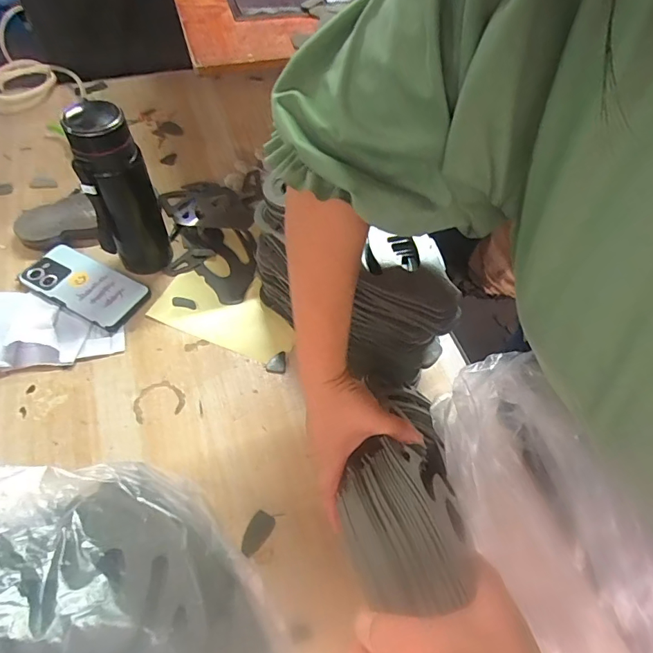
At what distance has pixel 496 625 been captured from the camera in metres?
0.273

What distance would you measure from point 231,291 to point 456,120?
1.512ft

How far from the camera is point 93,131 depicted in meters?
0.475

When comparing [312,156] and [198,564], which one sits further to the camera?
[198,564]

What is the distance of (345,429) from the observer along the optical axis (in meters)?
0.395

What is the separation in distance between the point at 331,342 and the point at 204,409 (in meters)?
0.231

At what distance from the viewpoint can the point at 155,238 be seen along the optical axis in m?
0.656

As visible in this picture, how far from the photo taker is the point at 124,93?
3.066 ft

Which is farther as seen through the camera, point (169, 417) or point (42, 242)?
point (42, 242)

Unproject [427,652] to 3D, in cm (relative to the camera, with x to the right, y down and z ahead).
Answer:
(6.0, 19.4, 26.5)

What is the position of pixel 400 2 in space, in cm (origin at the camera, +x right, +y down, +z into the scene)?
(4.0, -17.6, 24.1)

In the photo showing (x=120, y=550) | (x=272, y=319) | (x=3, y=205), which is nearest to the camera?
(x=120, y=550)

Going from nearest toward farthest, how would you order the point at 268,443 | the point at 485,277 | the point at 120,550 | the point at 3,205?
the point at 120,550
the point at 268,443
the point at 3,205
the point at 485,277

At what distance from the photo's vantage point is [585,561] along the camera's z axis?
1.342ft

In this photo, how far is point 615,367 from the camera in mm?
251

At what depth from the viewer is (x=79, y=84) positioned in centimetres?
94.2

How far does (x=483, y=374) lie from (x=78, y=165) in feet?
1.622

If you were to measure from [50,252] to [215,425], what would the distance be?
37.6 centimetres

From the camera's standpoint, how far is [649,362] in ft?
0.749

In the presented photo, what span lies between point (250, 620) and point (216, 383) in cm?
27.9

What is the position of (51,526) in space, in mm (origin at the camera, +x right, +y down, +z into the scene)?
(-211, 154, 341)

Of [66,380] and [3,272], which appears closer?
[66,380]

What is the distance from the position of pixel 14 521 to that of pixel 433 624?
312 millimetres
